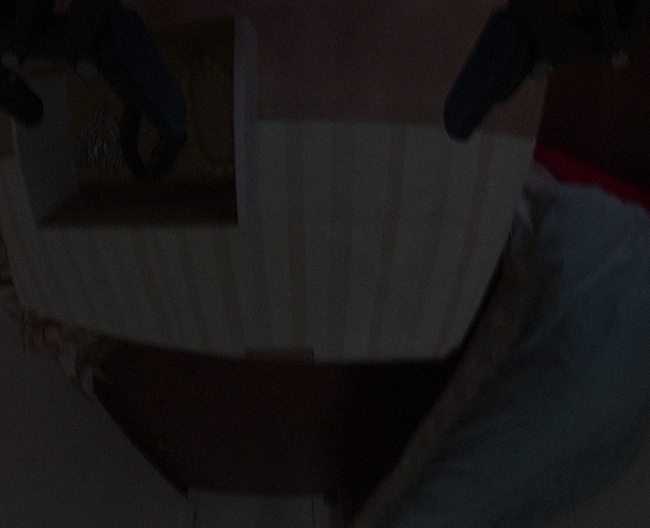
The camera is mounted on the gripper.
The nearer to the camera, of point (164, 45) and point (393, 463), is point (164, 45).
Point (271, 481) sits 157.9 centimeters from the camera.
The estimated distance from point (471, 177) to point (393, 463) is 175.8 centimeters.
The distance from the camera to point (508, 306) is 36.8 centimeters.
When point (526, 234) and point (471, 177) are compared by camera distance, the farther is point (526, 234).
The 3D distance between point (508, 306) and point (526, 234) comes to 10.3 centimeters.
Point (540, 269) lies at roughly 28.4 centimeters from the camera.
